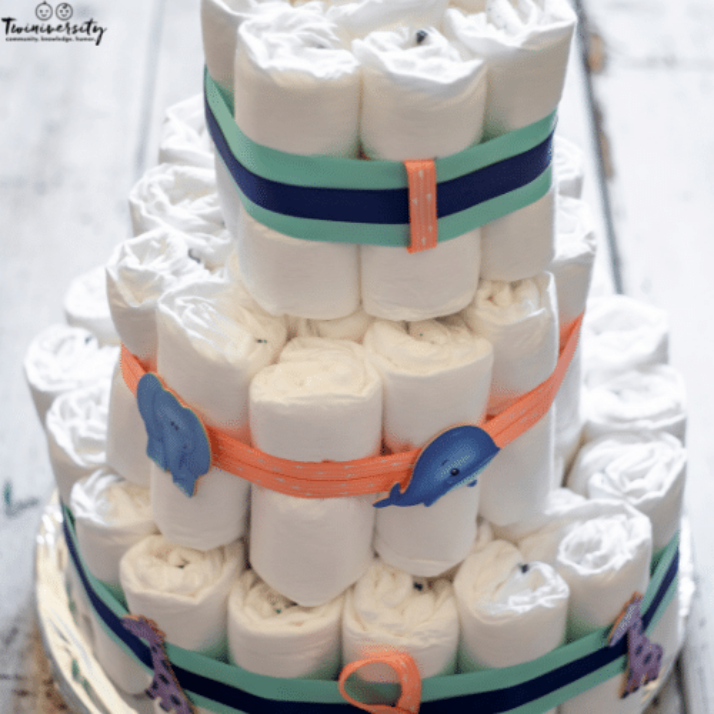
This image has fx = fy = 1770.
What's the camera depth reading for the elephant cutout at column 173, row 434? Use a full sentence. Along the camera's viewing axis, the elephant cutout at column 173, row 434 is 1022 millimeters out.
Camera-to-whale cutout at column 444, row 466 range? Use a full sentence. The image puts the whale cutout at column 444, row 466 at a depth of 1004 millimeters.
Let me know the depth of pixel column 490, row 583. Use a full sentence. The z-distance from the camera to pixel column 490, row 583 is 1073 millimeters.
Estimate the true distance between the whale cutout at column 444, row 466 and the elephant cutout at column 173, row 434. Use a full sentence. The straight-line distance between the whale cutout at column 444, row 466 and the elephant cutout at column 173, row 434 is 158 millimeters.
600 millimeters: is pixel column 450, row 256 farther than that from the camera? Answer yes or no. yes
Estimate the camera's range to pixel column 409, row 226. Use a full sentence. Pixel column 409, row 226 sits 949 millimeters from the camera.
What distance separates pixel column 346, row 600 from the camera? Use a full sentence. In camera coordinates, pixel column 346, row 600 has a depth of 1072 millimeters.
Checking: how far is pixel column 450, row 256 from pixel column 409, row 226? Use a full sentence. Pixel column 409, row 226 lies at a distance from pixel column 450, row 256 of about 32 millimeters.
